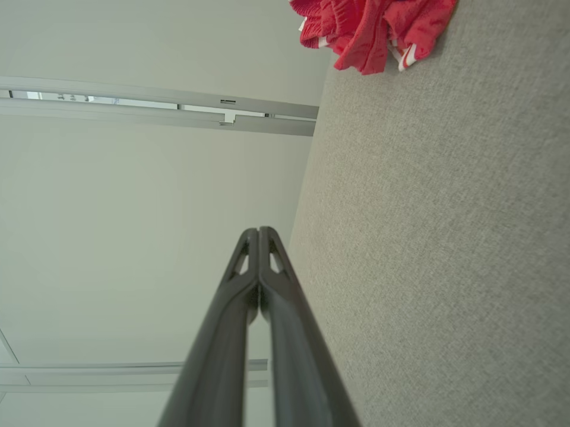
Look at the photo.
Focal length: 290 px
Question: How distant is the garment at <374, 26> from the spot at <399, 91>? A rough figure will do. Don't use digits.
Answer: five centimetres

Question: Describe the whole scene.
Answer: A gripper with its two grey fingers closed together points over a plain, speckled grey-beige surface. A crumpled piece of red fabric with white trim lies at the top edge of the view. Pale, whitish-green panels separated by metallic-looking strips fill the left side.

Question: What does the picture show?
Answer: A closed grey gripper is seen above a speckled grey-beige surface, with crumpled red and white fabric at the top and pale panels on the left.

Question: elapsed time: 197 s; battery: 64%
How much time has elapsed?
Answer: 197 s

Question: What is the distance between the camera and the garment at <374, 26>? A rough figure will do. Don't use digits.
Answer: twenty centimetres

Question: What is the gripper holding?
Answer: Nothing

